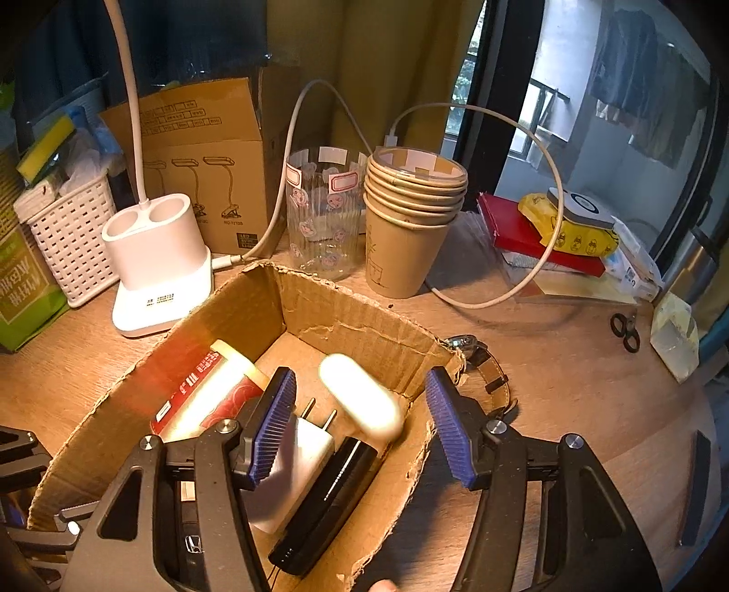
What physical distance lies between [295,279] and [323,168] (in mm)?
119

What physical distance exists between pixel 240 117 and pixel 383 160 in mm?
109

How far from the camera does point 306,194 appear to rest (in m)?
0.18

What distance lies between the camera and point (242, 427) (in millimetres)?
76

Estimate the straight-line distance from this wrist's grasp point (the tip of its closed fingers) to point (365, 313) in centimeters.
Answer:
3.5

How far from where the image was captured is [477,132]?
0.36 metres

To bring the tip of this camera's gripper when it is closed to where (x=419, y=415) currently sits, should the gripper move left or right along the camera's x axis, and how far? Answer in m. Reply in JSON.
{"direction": "right", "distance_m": 0.029}

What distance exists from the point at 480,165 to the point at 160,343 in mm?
475

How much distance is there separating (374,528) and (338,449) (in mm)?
58

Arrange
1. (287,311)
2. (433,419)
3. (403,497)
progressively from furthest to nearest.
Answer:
(287,311) > (433,419) > (403,497)

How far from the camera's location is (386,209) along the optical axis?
0.18m

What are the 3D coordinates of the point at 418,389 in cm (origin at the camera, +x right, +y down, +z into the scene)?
(3.5, 5.5, 16.1)

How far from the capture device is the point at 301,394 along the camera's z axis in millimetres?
170

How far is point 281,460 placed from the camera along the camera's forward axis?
10.2cm

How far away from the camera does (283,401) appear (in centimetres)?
9.8

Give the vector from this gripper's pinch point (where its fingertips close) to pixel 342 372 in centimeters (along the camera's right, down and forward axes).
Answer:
(-1.1, 0.5, 2.3)

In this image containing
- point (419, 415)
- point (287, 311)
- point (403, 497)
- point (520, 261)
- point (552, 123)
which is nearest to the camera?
point (403, 497)

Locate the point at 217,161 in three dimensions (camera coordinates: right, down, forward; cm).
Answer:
(-11.5, -10.9, 18.6)

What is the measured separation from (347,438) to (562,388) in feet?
0.62

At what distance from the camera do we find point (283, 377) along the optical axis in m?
0.11

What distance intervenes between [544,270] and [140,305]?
0.43m

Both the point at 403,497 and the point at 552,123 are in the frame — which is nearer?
the point at 403,497

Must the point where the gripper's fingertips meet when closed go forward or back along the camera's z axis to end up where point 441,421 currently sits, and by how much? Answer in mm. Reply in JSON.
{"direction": "back", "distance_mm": 38}

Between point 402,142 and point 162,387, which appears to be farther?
point 402,142

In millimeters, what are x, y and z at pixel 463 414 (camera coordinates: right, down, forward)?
(34, 38, 82)

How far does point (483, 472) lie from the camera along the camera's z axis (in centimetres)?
5.9

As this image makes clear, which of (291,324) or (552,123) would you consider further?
(552,123)
